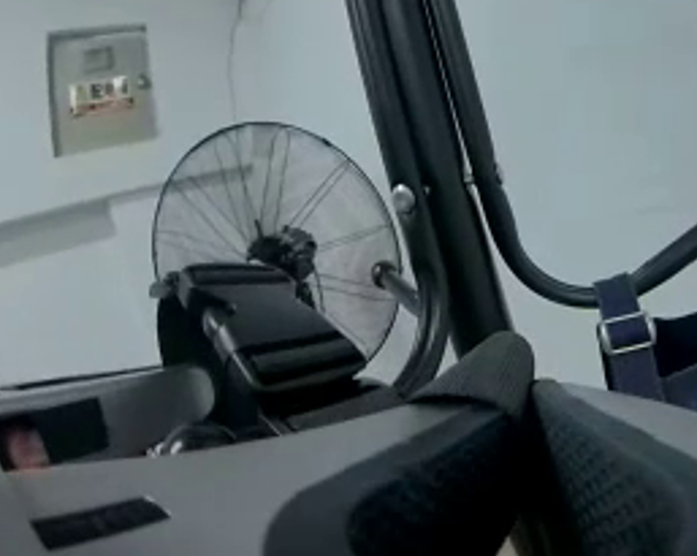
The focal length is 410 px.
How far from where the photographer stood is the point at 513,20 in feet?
2.191

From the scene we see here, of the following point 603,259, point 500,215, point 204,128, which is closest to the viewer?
point 500,215

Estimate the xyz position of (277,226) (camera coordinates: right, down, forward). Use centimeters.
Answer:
(-21.1, -14.7, 128.6)

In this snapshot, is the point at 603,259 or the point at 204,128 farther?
the point at 204,128

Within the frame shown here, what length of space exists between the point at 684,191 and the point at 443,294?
59.8 cm

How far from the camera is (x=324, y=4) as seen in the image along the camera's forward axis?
1273 millimetres

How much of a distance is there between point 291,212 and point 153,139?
44.20 inches

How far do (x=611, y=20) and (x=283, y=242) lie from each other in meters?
1.046

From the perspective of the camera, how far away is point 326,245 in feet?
4.218

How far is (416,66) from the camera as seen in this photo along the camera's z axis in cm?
16.5

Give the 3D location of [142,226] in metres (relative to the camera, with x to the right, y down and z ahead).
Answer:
(-0.950, -0.199, 1.972)

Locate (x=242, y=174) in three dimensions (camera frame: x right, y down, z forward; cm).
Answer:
(-31.7, -28.7, 124.6)

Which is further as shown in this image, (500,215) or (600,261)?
(600,261)

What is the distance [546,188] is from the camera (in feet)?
2.444

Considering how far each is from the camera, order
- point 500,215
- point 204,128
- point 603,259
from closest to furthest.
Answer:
point 500,215 < point 603,259 < point 204,128

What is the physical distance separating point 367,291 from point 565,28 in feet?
3.050

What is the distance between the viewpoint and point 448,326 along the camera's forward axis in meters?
0.178

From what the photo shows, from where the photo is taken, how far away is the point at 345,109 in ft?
4.334

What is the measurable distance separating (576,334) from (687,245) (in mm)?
775

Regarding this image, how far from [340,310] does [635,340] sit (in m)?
1.207

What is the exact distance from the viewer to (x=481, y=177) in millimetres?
172

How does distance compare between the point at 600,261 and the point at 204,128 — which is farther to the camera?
the point at 204,128

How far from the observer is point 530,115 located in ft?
2.354
